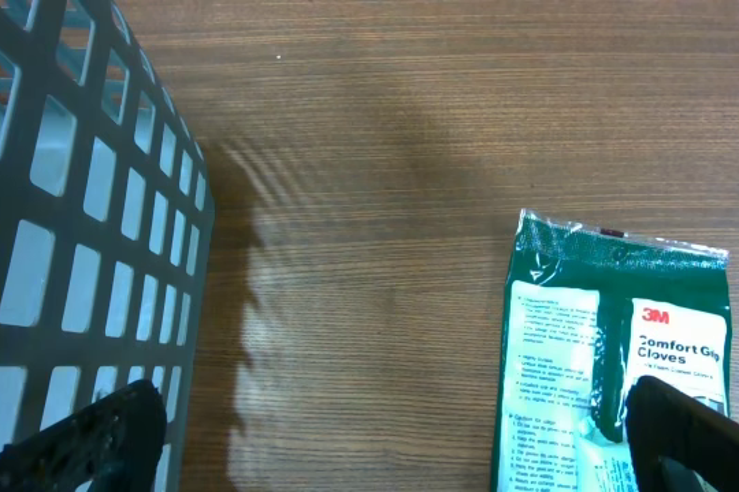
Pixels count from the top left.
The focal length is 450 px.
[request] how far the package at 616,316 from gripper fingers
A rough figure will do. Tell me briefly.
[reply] From the end effector fingertips to the package at 616,316 it is 0.21 meters.
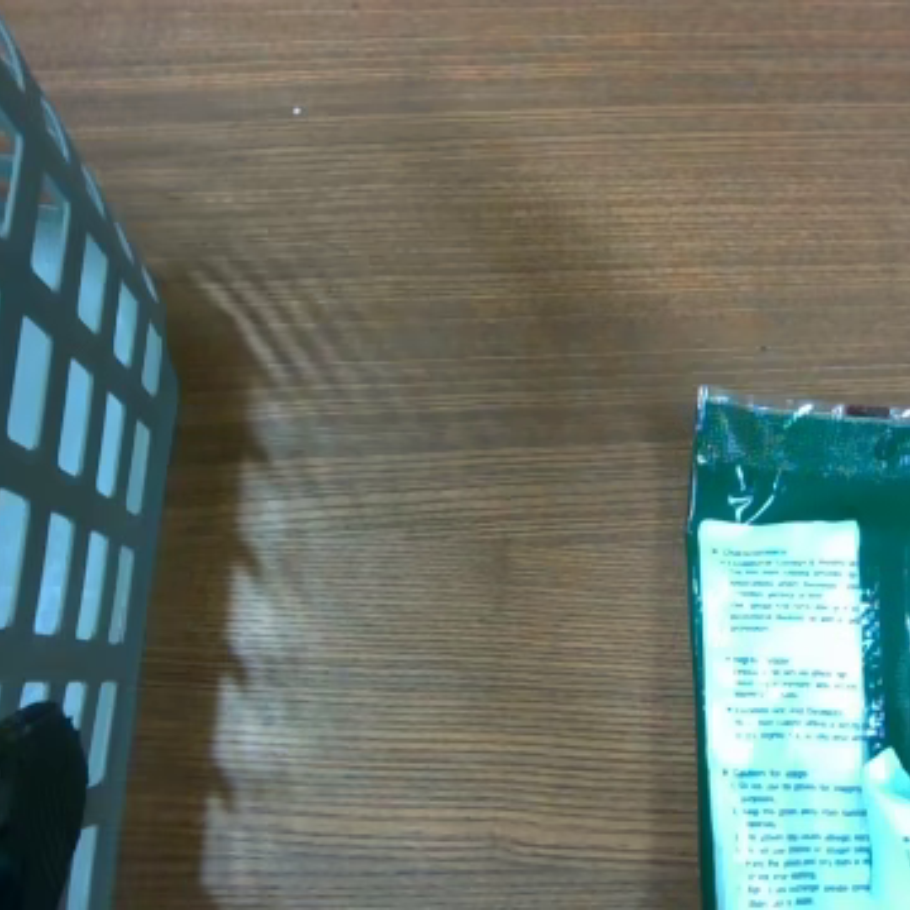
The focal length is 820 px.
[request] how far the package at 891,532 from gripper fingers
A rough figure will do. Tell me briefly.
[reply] From the end effector fingertips to the package at 891,532 it is 0.21 meters.
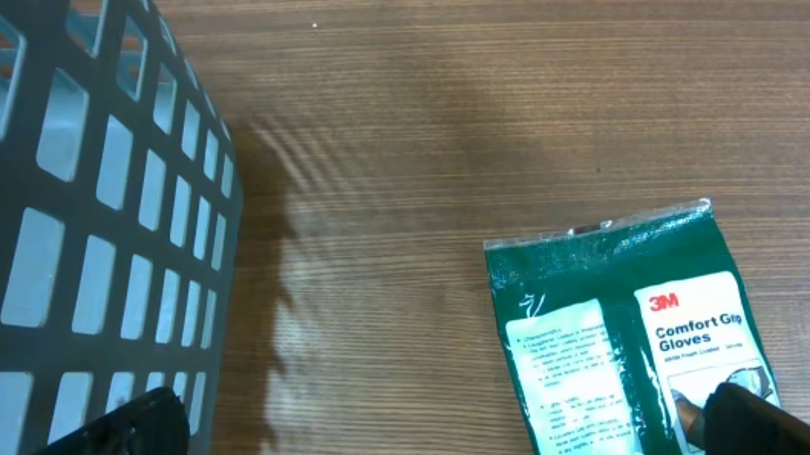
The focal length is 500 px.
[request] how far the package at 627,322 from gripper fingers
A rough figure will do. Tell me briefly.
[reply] From the end effector fingertips to the package at 627,322 it is 0.19 meters.
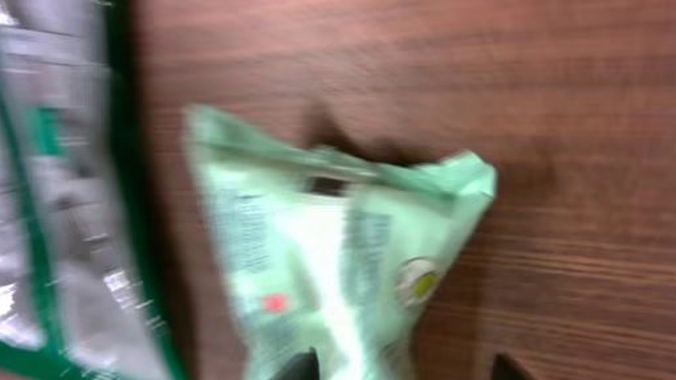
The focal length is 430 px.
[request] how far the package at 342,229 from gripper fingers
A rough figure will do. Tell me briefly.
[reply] From the end effector fingertips to the package at 342,229 it is 0.04 meters.
